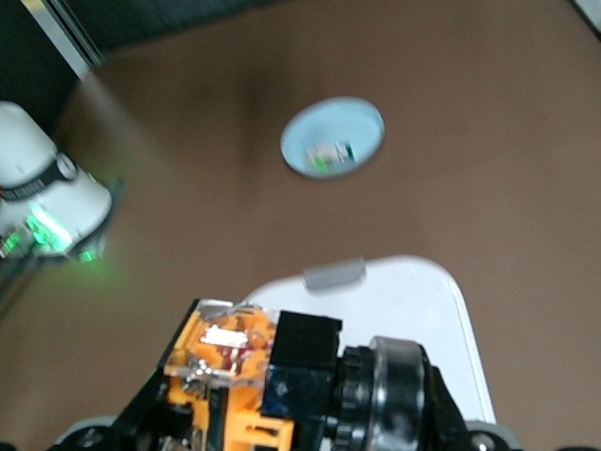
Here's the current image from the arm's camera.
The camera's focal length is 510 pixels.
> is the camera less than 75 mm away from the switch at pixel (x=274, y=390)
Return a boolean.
false
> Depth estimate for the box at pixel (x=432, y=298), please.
about 473 mm
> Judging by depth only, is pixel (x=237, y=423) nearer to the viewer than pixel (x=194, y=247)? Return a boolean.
true
